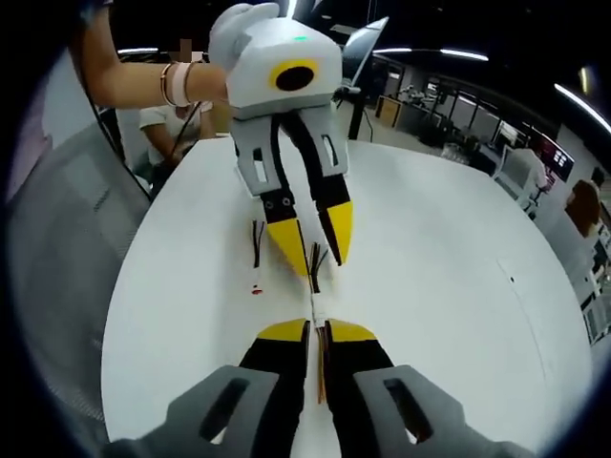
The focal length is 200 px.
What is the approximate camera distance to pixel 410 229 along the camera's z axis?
27.3cm

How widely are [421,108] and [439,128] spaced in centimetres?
66.7

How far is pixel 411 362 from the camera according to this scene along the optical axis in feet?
0.453

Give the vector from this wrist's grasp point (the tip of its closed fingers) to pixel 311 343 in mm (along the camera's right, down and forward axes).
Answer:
(-11, 40, 21)

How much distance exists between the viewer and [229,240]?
0.217 meters

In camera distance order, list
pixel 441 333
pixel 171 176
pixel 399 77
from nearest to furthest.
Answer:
pixel 441 333 → pixel 171 176 → pixel 399 77

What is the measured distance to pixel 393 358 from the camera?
142mm

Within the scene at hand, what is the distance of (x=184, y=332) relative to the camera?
0.439 feet

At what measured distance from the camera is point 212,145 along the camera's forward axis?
0.413 meters

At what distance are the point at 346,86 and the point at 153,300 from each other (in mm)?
566

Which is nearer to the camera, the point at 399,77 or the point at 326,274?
the point at 326,274

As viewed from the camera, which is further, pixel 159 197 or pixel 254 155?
pixel 159 197

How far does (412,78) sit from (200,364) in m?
5.661

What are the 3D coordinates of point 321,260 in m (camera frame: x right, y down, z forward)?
(0.010, 0.033, 0.214)

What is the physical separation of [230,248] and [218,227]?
4.0 centimetres

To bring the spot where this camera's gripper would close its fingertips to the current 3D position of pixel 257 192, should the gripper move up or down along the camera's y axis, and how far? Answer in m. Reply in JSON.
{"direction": "up", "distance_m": 0.082}

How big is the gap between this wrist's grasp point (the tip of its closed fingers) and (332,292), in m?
0.061

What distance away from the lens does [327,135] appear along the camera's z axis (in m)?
0.142

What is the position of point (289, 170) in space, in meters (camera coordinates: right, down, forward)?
(-0.040, -0.108, 0.351)

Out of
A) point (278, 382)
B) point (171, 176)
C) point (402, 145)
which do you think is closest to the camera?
point (278, 382)

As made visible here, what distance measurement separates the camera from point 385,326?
165mm

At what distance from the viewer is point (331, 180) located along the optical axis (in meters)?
0.145

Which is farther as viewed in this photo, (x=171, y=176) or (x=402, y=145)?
(x=402, y=145)

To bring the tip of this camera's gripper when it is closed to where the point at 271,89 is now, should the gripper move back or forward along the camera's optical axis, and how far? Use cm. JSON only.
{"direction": "back", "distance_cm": 3.1}

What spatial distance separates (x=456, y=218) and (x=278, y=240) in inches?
14.02

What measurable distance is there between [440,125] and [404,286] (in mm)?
4996

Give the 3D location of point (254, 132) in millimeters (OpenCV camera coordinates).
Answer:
(-42, -72, 131)
